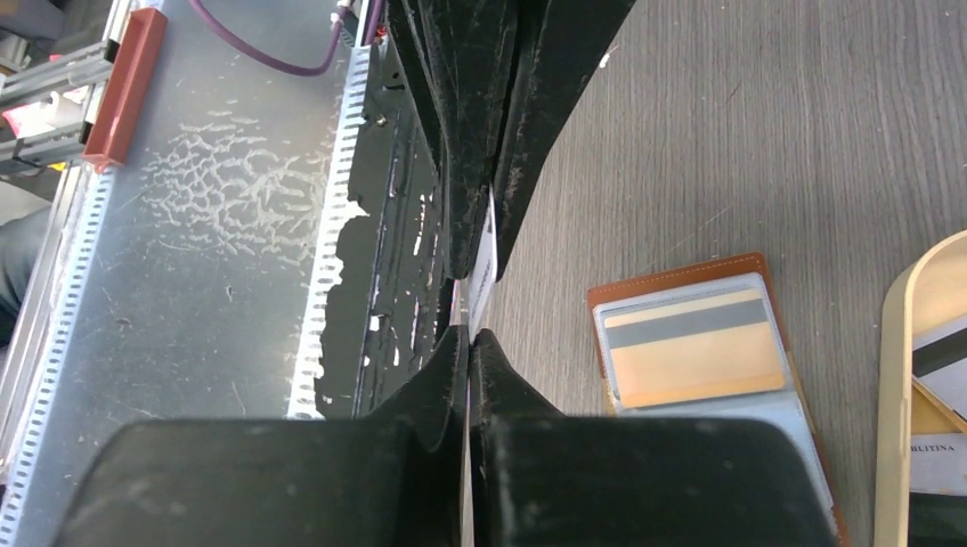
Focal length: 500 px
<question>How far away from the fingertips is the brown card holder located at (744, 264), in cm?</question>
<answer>20.3 cm</answer>
